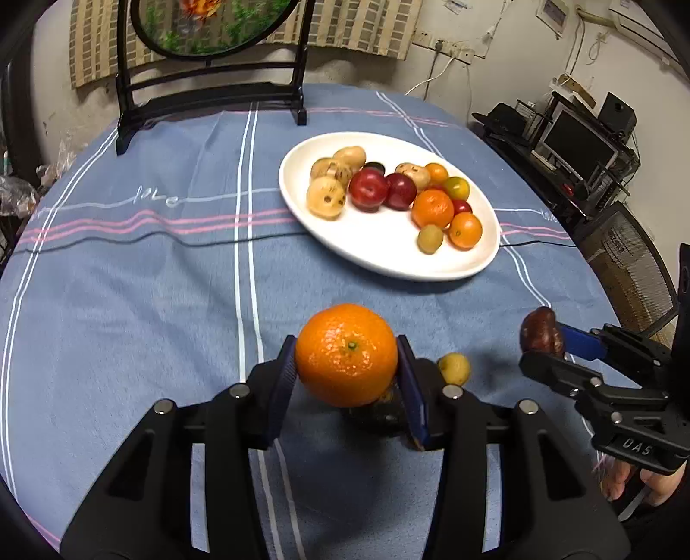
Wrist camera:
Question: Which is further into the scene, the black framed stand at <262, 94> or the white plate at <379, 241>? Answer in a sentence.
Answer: Between the black framed stand at <262, 94> and the white plate at <379, 241>, the one lying at greater depth is the black framed stand.

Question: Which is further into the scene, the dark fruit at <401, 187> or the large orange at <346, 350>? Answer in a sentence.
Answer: Between the dark fruit at <401, 187> and the large orange at <346, 350>, the one lying at greater depth is the dark fruit.

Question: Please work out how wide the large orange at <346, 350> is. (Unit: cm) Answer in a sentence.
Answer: The breadth of the large orange at <346, 350> is about 4.3 centimetres.

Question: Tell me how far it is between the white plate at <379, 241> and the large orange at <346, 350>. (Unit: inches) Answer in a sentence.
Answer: As the crow flies, the white plate at <379, 241> to the large orange at <346, 350> is 6.7 inches.

